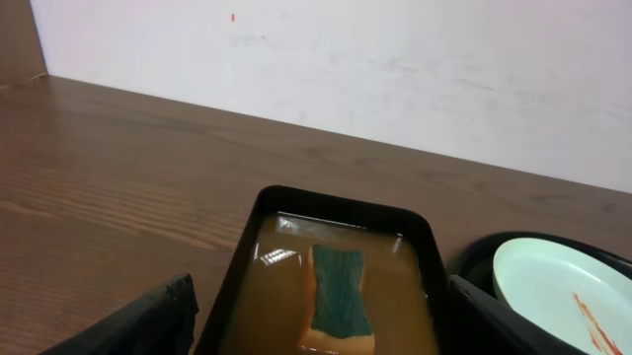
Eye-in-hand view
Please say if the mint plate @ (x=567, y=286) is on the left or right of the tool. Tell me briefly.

Right.

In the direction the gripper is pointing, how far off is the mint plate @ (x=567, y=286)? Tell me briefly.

About 7.5 in along the axis.

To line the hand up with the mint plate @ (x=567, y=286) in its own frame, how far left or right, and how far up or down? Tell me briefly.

It's 10.7 in to the right and 7.4 in down.

